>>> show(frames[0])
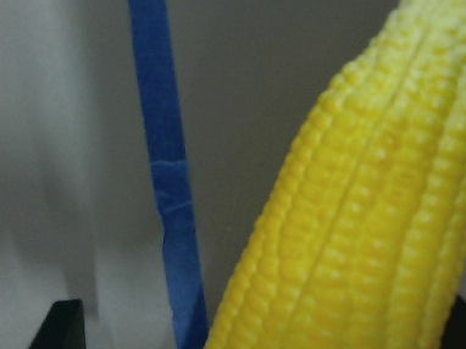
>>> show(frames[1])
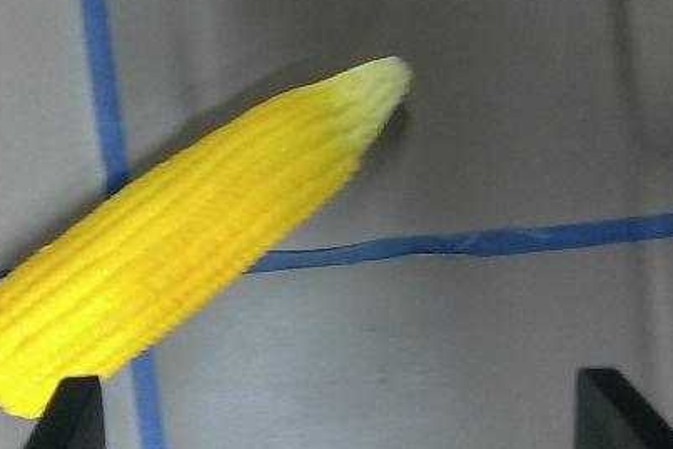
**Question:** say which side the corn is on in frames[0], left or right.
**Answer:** Right.

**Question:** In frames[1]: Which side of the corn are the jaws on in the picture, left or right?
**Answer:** Right.

